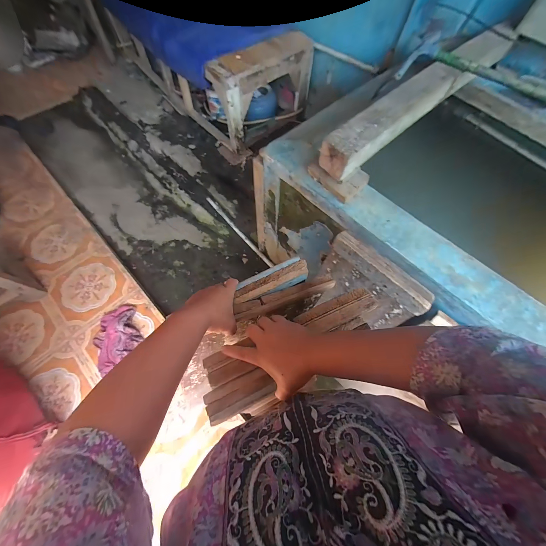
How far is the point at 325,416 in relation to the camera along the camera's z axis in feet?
0.708

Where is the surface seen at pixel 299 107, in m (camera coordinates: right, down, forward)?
(0.193, -1.228, 1.720)

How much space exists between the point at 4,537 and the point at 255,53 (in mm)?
1835

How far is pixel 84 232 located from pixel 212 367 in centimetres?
162.3

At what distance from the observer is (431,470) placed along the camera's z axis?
16.5 cm

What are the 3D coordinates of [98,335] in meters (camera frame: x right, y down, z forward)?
(-0.933, 0.336, 1.242)

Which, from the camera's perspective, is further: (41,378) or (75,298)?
(75,298)

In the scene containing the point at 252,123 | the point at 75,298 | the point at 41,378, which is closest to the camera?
the point at 41,378

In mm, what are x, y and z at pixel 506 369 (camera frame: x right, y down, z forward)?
(204, 85, 203)

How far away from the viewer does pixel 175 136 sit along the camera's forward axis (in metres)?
1.729

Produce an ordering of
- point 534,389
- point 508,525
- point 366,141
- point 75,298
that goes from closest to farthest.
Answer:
point 508,525, point 534,389, point 366,141, point 75,298

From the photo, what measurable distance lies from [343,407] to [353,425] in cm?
2.5

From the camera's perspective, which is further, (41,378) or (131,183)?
(131,183)

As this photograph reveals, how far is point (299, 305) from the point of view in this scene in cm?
53.9

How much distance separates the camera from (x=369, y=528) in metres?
0.151

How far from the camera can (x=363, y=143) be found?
56.4 cm

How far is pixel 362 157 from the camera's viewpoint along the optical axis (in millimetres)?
592

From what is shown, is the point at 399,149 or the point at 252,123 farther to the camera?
the point at 252,123

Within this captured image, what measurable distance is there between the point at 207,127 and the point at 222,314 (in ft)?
5.886

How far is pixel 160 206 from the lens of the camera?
64.75 inches

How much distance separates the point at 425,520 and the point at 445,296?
1.958ft

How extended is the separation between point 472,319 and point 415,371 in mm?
479

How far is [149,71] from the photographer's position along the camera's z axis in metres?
1.992
